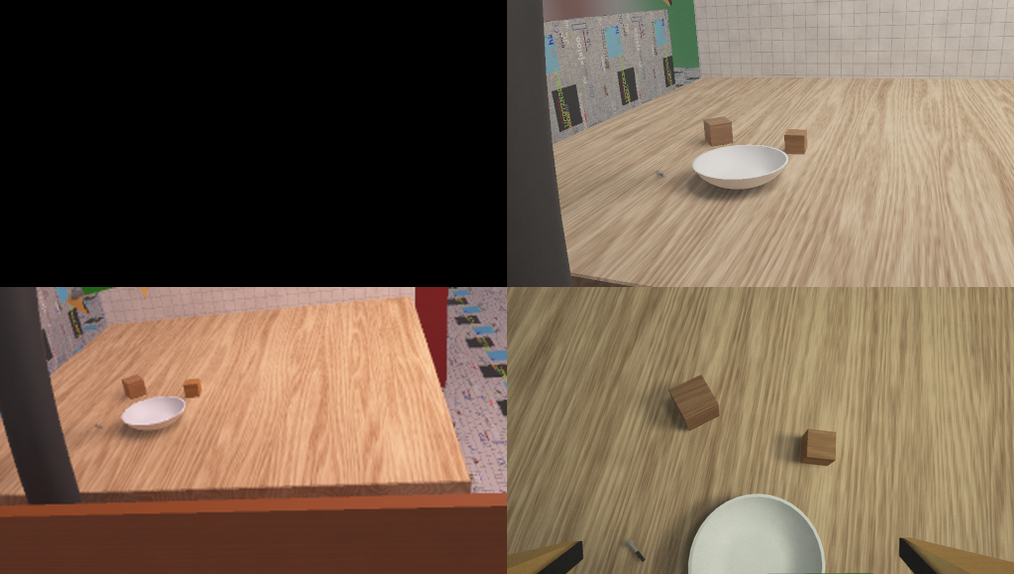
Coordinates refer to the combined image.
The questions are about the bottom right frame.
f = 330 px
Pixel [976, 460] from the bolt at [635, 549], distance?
395 mm

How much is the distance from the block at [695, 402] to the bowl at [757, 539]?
155 mm

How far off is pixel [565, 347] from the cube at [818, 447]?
316 mm

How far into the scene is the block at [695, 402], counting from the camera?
340 mm

